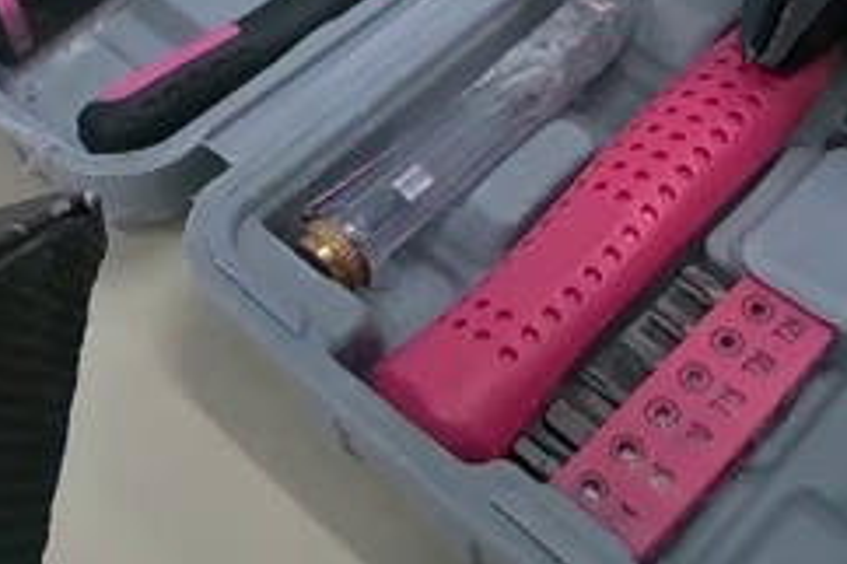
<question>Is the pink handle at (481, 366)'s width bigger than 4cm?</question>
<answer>no</answer>
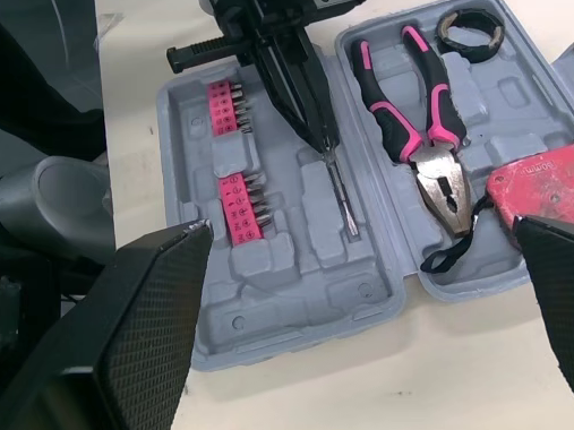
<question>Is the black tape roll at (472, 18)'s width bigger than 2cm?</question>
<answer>yes</answer>
